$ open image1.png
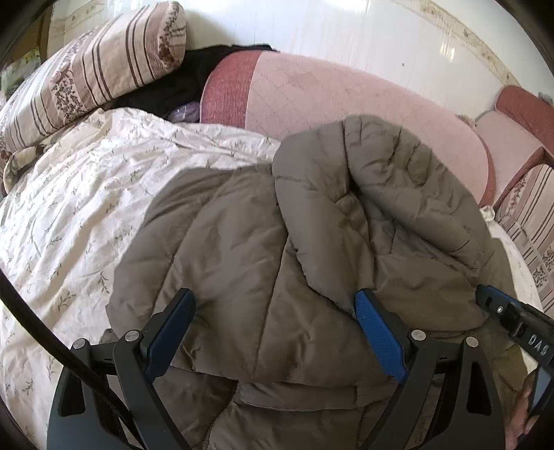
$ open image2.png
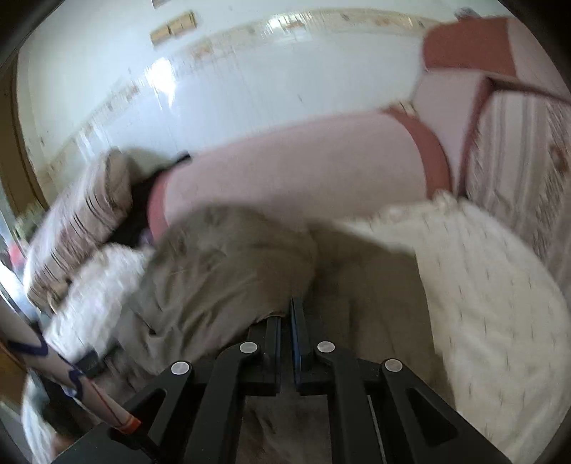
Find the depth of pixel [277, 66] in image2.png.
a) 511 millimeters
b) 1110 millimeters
a
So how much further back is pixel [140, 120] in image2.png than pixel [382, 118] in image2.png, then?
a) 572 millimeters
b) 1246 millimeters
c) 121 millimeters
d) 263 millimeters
c
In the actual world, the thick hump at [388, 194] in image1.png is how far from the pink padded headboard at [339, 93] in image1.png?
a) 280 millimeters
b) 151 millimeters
a
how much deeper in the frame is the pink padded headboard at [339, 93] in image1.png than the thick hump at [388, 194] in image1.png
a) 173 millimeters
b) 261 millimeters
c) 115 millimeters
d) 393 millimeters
a
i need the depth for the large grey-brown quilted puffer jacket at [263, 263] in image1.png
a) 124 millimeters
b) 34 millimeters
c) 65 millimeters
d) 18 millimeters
a
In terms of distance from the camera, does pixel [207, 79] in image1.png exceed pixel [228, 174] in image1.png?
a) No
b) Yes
b
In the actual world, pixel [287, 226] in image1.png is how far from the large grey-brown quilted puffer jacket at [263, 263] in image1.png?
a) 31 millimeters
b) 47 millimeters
a
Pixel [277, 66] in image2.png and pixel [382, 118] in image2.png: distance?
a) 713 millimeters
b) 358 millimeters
b
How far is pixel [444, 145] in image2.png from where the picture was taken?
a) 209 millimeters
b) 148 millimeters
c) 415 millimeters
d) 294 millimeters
c
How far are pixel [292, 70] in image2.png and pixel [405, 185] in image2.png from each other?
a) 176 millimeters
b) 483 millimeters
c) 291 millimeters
b
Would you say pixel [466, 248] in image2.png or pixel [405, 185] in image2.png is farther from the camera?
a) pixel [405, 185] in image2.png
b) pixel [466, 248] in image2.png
a
